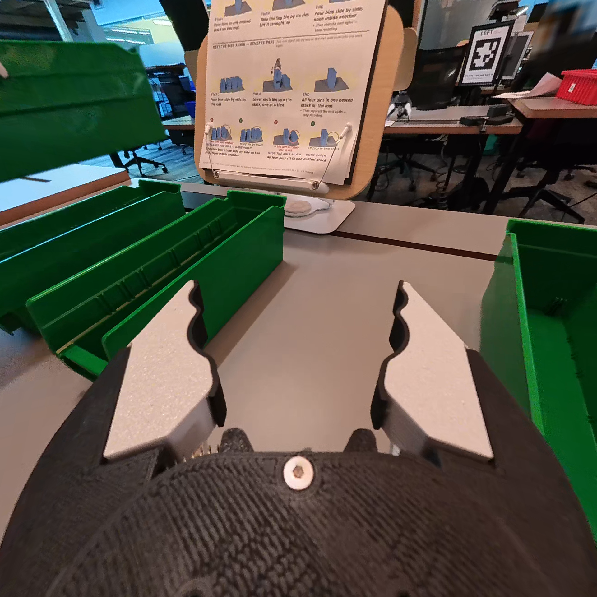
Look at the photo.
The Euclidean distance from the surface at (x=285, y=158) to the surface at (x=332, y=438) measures 39.1 centimetres.
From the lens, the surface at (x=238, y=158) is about 43.1 centimetres away.
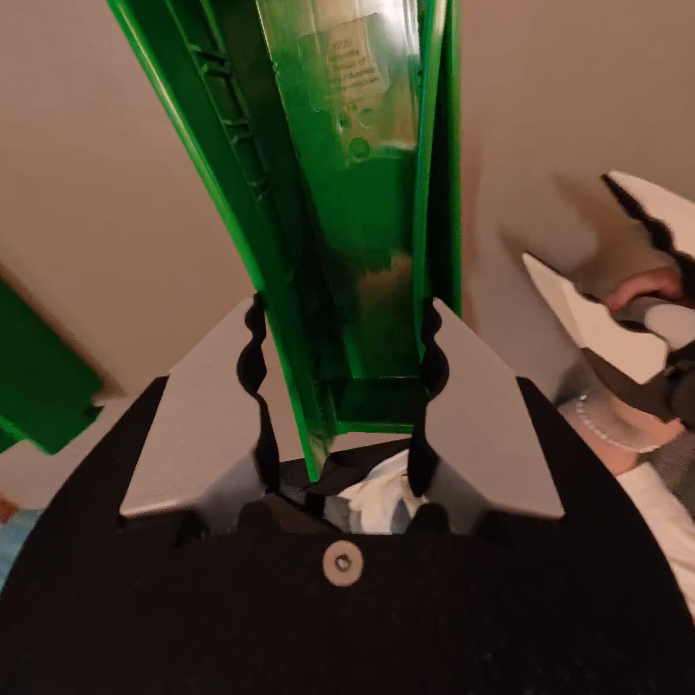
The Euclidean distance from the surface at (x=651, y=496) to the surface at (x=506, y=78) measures 47.1 centimetres.
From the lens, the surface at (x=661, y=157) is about 25.7 centimetres away.
